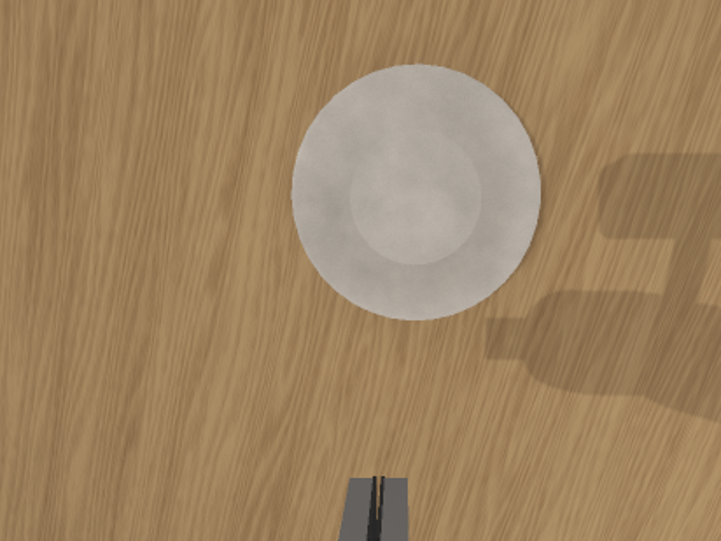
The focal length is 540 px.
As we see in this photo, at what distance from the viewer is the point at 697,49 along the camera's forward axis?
11.76 inches

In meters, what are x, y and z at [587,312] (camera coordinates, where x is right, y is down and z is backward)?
(0.143, 0.027, -0.324)

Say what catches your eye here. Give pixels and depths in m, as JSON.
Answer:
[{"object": "plate", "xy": [415, 191], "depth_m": 0.322}]

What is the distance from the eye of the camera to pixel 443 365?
33.9 cm

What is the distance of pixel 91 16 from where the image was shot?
1.094ft

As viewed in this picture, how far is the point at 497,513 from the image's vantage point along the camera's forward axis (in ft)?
1.145

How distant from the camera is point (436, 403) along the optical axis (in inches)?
13.50

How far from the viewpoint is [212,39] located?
0.328m

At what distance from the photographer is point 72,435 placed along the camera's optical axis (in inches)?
14.71

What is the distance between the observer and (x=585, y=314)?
12.78 inches

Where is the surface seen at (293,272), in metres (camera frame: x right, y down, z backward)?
(-0.041, 0.003, -0.341)
